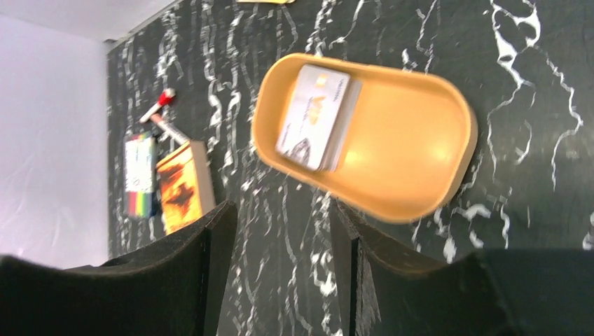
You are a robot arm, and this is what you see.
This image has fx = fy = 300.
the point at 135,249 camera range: 0.570 metres.
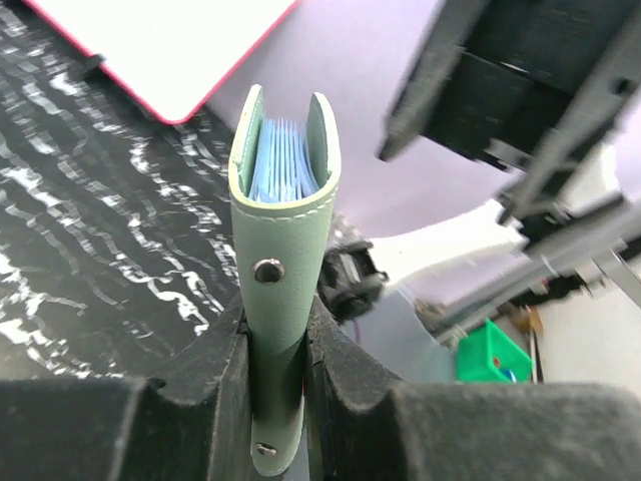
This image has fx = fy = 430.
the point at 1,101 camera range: 0.485 metres.
